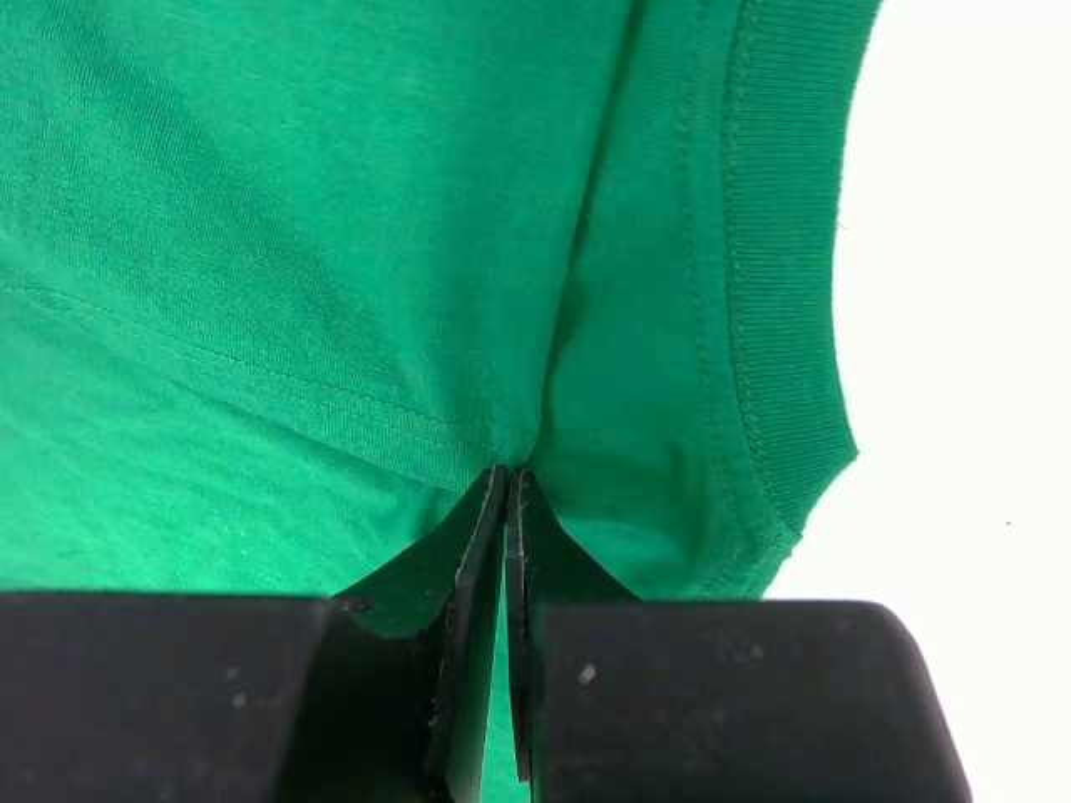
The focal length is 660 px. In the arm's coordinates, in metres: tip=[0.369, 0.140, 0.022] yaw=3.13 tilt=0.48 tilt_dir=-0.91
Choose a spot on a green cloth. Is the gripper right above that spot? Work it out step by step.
Green cloth: at (343, 255)
Where the gripper would land: (518, 468)
Offset right in the picture ≈ -0.040 m
Offset up in the picture ≈ 0.048 m
Picture right, in the arm's axes = (cos(yaw), sin(yaw)) = (cos(3.13), sin(3.13)) = (-1.000, 0.012)
Picture up, in the arm's axes = (-sin(yaw), cos(yaw)) = (-0.012, -1.000)
Move = offset right · picture right + offset up · picture up = -0.040 · (-1.000, 0.012) + 0.048 · (-0.012, -1.000) = (0.039, -0.048) m
New position = tip + move = (0.369, 0.140) + (0.039, -0.048) = (0.408, 0.092) m
Length of the move = √(0.039² + (-0.048)²) = 0.062 m
Lined up (within 0.02 m)? 0.062 ≥ 0.02, so no
